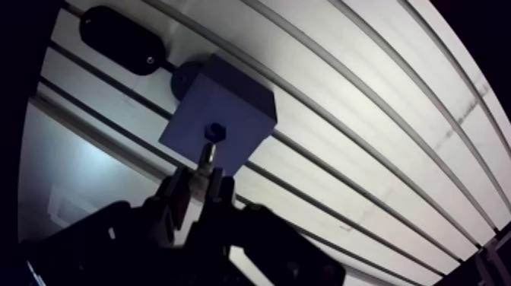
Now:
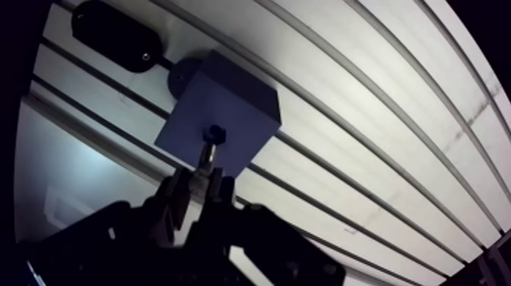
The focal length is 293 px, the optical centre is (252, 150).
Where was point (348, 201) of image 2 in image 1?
[343, 199]
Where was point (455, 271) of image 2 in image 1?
[451, 269]
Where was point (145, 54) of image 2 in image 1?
[149, 57]
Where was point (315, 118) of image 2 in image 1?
[309, 118]
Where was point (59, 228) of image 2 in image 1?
[62, 227]
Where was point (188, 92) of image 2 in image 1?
[191, 93]
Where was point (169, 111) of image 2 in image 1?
[172, 112]
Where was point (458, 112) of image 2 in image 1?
[448, 112]
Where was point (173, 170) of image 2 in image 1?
[174, 168]
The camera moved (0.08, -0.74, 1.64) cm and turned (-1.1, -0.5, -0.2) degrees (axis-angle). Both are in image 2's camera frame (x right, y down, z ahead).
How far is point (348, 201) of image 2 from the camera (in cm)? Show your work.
Match in image 1: (343, 199)
Lens distortion: too large to triangulate
Estimated depth ≈ 35.1 cm
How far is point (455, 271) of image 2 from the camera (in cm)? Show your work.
Match in image 1: (451, 269)
Lens distortion: too large to triangulate
Estimated depth ≈ 46.1 cm
